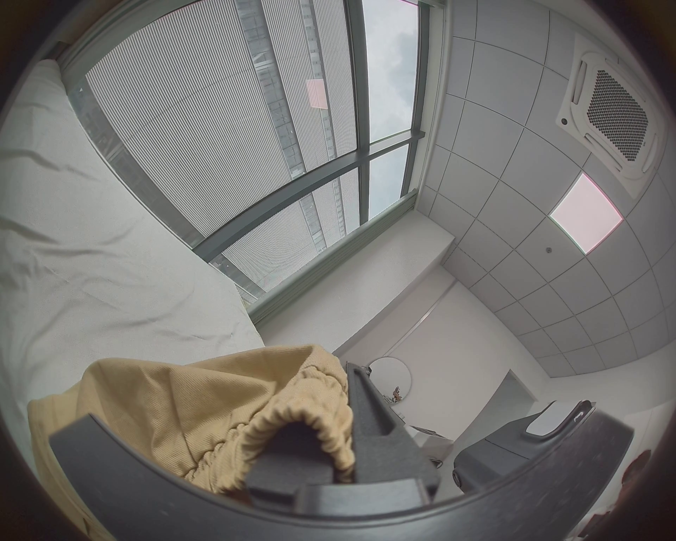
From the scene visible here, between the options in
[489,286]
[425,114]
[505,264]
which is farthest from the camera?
[489,286]

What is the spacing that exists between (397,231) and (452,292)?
1.454m

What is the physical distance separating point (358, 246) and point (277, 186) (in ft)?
4.254

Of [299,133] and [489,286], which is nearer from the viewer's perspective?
[299,133]

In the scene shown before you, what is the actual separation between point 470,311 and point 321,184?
2968 mm

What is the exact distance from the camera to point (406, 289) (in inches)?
87.22

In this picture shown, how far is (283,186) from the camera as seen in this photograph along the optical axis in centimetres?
134.3

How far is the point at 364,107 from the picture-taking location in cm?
119.1

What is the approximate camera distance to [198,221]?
3.429 ft

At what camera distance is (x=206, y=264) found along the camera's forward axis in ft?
3.674

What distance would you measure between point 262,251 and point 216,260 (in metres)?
0.406

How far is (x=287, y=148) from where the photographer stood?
1.136 meters

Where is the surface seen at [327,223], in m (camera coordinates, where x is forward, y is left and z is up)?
(1.881, 0.100, 0.498)

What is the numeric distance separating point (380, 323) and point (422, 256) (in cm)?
115.6

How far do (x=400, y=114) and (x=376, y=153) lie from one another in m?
0.603

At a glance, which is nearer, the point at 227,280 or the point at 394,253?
the point at 227,280

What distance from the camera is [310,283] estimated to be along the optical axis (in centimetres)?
211.8

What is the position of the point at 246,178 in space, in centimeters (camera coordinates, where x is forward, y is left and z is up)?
(109.7, 62.6, 63.5)

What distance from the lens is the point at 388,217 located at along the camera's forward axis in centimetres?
234.7

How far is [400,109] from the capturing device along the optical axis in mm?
1435

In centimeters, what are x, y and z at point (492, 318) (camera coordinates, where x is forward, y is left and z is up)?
(247.2, -264.5, -80.7)

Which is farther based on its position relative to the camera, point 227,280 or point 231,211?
point 227,280

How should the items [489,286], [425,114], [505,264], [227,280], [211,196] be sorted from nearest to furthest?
[211,196], [227,280], [425,114], [505,264], [489,286]
